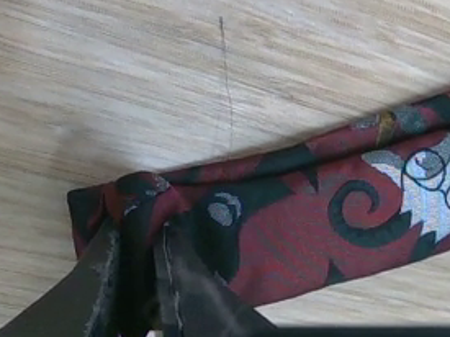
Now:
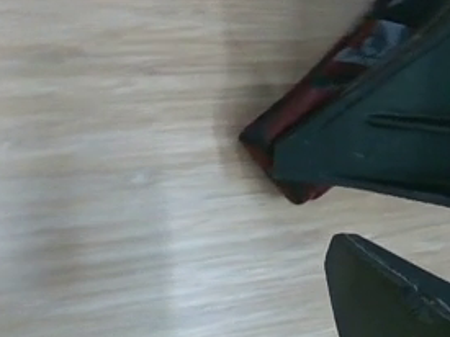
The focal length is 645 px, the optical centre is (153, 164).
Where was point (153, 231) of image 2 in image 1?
hidden
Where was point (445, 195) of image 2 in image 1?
moved
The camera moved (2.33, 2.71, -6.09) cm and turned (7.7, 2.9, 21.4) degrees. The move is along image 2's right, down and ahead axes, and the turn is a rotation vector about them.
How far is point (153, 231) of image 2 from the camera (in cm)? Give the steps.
Same point in image 1: hidden, so can't triangulate
Estimated depth ≈ 22.8 cm
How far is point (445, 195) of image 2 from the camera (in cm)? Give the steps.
Same point in image 1: it moved, so can't triangulate
Estimated depth ≈ 20.0 cm
